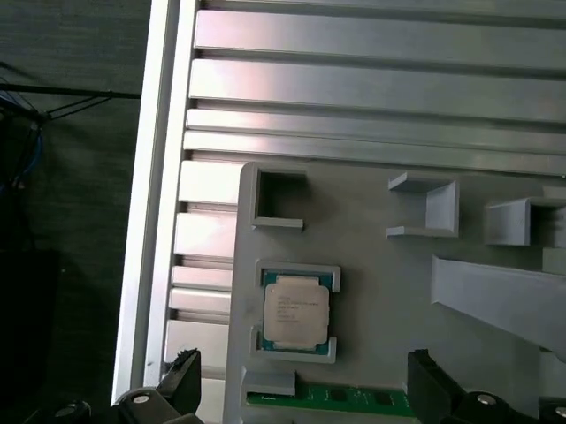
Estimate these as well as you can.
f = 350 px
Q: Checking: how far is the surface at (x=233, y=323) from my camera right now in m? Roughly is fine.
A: 0.25
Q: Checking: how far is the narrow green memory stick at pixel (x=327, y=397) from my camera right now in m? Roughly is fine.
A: 0.23
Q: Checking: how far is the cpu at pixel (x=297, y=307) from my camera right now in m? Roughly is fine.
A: 0.23
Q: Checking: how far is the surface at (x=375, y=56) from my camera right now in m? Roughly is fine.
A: 0.26
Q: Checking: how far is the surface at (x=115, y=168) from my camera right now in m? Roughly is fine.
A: 1.13
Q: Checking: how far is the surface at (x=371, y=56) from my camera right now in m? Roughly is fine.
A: 0.26
